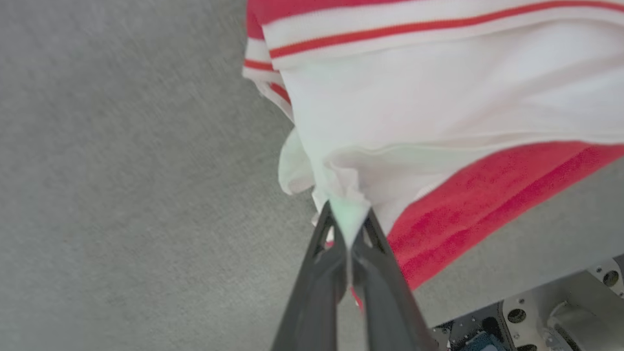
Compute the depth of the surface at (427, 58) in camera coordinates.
13.2 centimeters

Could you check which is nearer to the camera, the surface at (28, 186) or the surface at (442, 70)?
the surface at (442, 70)

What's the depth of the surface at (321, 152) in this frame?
13.7 centimeters

